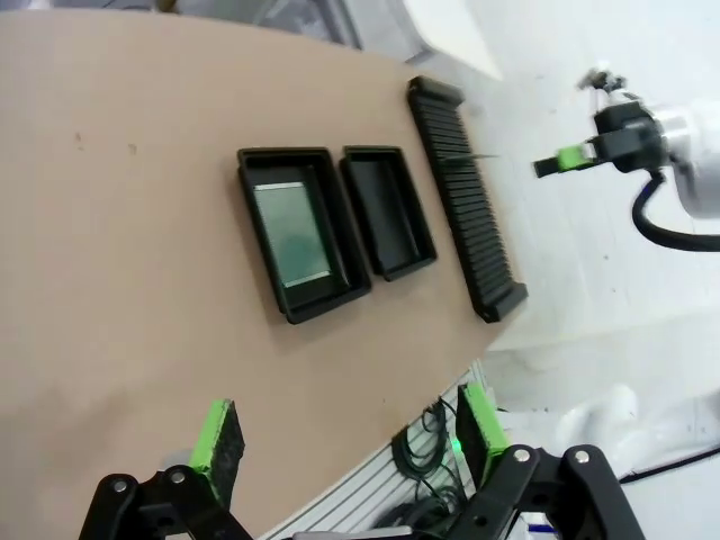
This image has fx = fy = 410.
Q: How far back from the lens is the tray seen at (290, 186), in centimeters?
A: 47.6 cm.
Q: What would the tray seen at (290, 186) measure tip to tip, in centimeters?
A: 18.9 cm.
